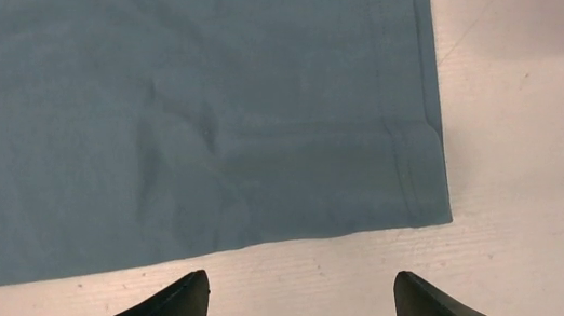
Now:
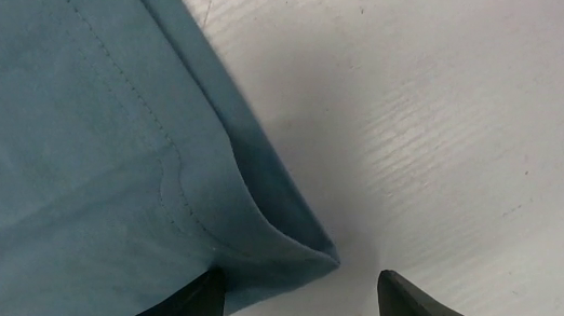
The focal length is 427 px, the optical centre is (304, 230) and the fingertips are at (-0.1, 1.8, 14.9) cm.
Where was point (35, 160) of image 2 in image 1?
[318, 95]
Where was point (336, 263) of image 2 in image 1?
[450, 220]
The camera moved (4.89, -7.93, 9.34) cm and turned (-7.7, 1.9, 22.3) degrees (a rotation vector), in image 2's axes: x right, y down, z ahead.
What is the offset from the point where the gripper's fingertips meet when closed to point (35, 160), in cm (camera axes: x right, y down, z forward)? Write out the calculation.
In image 1: (318, 95)
Lens distortion: small
Corrected for the turn = (318, 95) rotated by (7.7, -1.9, -22.3) degrees = (238, 38)
Parallax in x = 238 - 35 = 203 px
Pixels from centre = 238 - 304 = -66 px
Depth = (focal length * move right - pixels from centre * move ahead) / parallax = (427 * 4.89 - (-66) * 9.34) / 203 = (2088.03 - (-616.44)) / 203 = 2704.47 / 203 = 13.3 cm
Right of the camera = (x - centre x) * depth / focal length = (35 - 304) * 13.3 / 427 = -8.4 cm
Down from the camera = (y - centre y) * depth / focal length = (160 - 230) * 13.3 / 427 = -2.2 cm
Offset = (right, down, depth) - fingertips = (-8.4, -2.2, 13.3) - (-0.1, 1.8, 14.9) = (-8.3, -4.0, -1.6) cm
Between the fingers? no
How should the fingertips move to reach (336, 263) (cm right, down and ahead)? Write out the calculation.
In image 1: (450, 220)
Lens distortion: small
Corrected for the turn = (450, 220) rotated by (7.7, -1.9, -22.3) degrees = (412, 111)
Parallax in y = 111 - 263 = -152 px
Pixels from centre = 111 - 230 = -119 px
Depth = (focal length * move down - pixels from centre * move ahead) / parallax = (427 * (-7.93) - (-119) * 9.34) / (-152) = (-3386.11 - (-1111.46)) / (-152) = -2274.65 / (-152) = 15.0 cm
Right of the camera = (x - centre x) * depth / focal length = (336 - 304) * 15.0 / 427 = 1.1 cm
Down from the camera = (y - centre y) * depth / focal length = (263 - 230) * 15.0 / 427 = 1.2 cm
Offset = (right, down, depth) - fingertips = (1.1, 1.2, 15.0) - (-0.1, 1.8, 14.9) = (1.2, -0.6, 0.1) cm
Between the fingers? maybe
